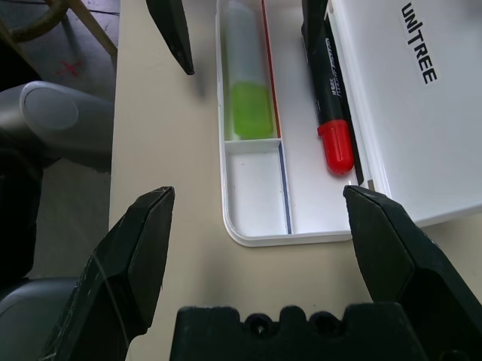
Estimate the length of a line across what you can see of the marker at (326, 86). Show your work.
Real size ≈ 1.7 cm
Edges: (314, 88), (340, 84)
Apparent size = √((340 - 314)² + (88 - 84)²) = 26 px
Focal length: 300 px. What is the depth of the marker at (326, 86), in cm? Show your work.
Distance from the camera = focal length · real size / apparent size = 300 · 1.7 / 26 = 19.6 cm
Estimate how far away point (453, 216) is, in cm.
13.0
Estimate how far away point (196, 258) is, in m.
0.173
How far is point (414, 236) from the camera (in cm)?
8.4
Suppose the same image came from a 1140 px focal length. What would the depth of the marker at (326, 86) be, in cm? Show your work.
Distance from the camera = focal length · real size / apparent size = 1140 · 1.7 / 26 = 74.5 cm
